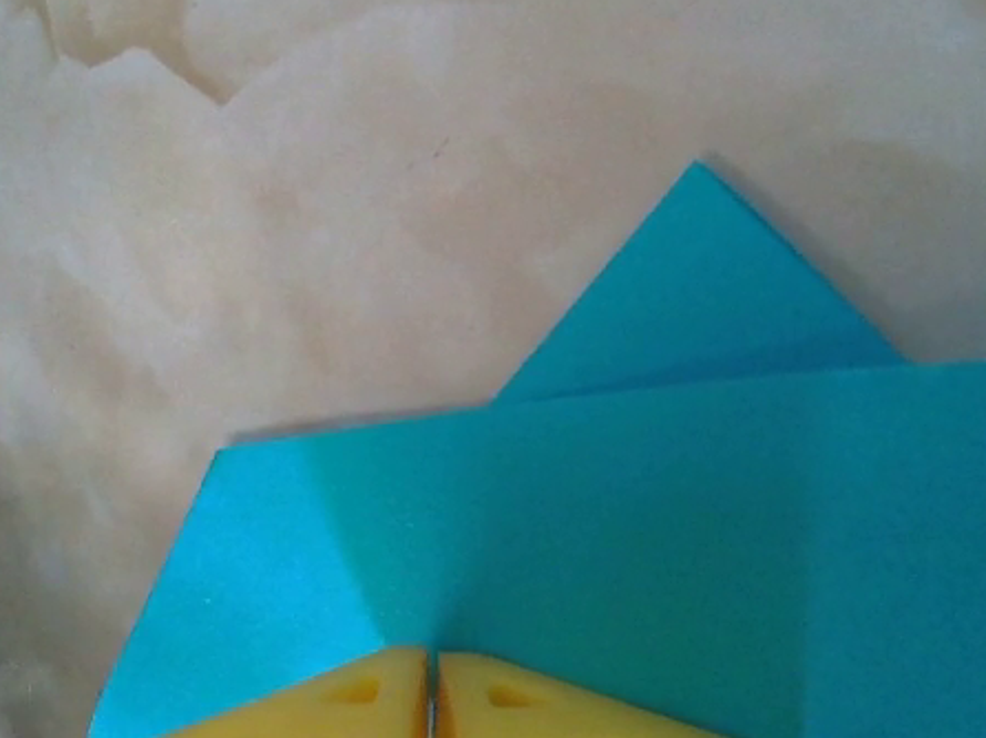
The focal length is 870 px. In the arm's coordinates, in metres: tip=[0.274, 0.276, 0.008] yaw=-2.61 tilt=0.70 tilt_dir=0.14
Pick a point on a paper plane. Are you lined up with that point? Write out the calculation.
Paper plane: pixel (781, 531)
Going straight down, the gripper lands at: (455, 691)
Gap right in the picture: about 0.034 m
Gap up in the picture: about 0.028 m
Picture right, in the arm's axes = (cos(yaw), sin(yaw)) = (cos(-2.61), sin(-2.61)) = (-0.862, -0.507)
Picture up, in the arm's axes = (-sin(yaw), cos(yaw)) = (0.507, -0.862)
Move = gap right * picture right + gap up * picture up = 0.034 * (-0.862, -0.507) + 0.028 * (0.507, -0.862) = (-0.015, -0.041) m
New position = tip + move = (0.274, 0.276) + (-0.015, -0.041) = (0.259, 0.235) m
Length of the move = sqrt((-0.015)^2 + (-0.041)^2) = 0.044 m
Lined up (within 0.02 m)? 0.044 >= 0.02, so no
